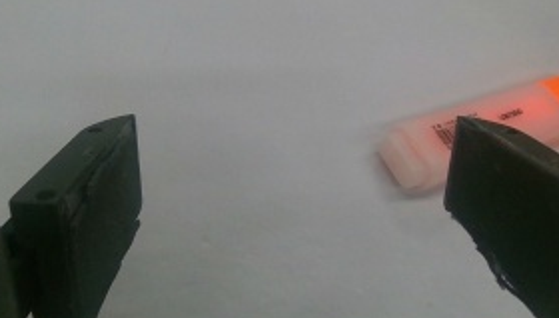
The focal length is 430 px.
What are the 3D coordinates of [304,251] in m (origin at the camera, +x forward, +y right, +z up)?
(0.142, 0.008, -0.029)

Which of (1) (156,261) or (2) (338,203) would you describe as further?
(2) (338,203)

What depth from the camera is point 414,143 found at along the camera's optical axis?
0.519 feet

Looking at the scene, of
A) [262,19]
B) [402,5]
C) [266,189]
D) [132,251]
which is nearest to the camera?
[132,251]

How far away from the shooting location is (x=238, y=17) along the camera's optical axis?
0.19 meters

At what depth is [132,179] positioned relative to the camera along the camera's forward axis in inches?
3.46

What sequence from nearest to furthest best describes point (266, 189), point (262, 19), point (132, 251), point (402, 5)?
point (132, 251), point (266, 189), point (262, 19), point (402, 5)

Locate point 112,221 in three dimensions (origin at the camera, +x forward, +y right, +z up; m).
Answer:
(0.078, -0.031, -0.011)

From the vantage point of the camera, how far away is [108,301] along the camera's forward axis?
0.396 ft

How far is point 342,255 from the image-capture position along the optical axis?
144 millimetres

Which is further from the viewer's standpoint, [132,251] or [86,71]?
[86,71]

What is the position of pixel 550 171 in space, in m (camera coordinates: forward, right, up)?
(0.074, 0.044, -0.002)

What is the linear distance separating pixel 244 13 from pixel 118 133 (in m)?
0.13

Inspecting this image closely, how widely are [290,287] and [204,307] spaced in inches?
1.05

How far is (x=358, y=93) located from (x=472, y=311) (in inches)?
3.55

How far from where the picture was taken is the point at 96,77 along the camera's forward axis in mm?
159

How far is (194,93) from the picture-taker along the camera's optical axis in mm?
165

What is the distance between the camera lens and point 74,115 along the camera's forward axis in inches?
5.84

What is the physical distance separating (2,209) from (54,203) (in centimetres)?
8.4

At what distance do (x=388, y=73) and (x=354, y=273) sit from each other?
3.72 inches

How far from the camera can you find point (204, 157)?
0.497 ft

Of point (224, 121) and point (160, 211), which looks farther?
point (224, 121)

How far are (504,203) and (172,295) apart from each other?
0.09m
